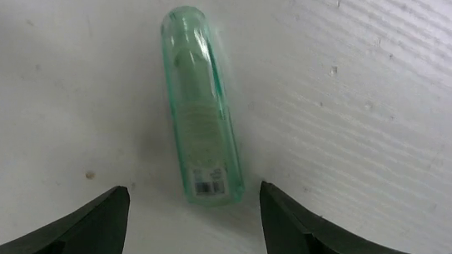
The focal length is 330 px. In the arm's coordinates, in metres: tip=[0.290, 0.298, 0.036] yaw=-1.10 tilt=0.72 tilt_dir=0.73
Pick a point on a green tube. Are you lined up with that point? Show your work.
Green tube: at (210, 167)
Where the gripper would land if it went straight down: (194, 191)
Gap right in the image ~ 0.008 m
Gap up in the image ~ 0.012 m
Image right, in the arm's axes = (cos(yaw), sin(yaw)) = (cos(-1.10), sin(-1.10)) = (0.454, -0.891)
Image up, in the arm's axes = (-sin(yaw), cos(yaw)) = (0.891, 0.454)
Move = gap right * image right + gap up * image up = 0.008 * (0.454, -0.891) + 0.012 * (0.891, 0.454) = (0.014, -0.002) m
Target = tip + move = (0.290, 0.298) + (0.014, -0.002) = (0.304, 0.296) m
Distance to move = sqrt(0.014**2 + (-0.002)**2) = 0.014 m
Lined up (within 0.02 m)? 0.014 < 0.02, so yes
